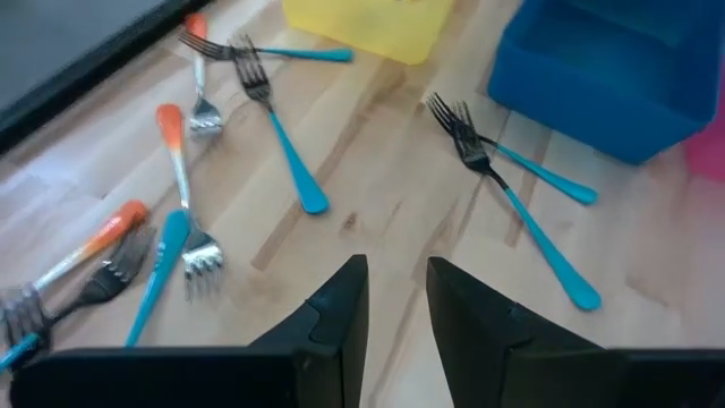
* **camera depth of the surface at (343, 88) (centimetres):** 36.9
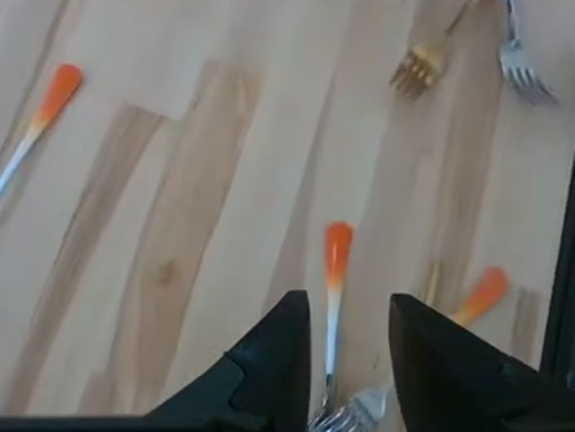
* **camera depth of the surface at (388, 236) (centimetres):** 33.5
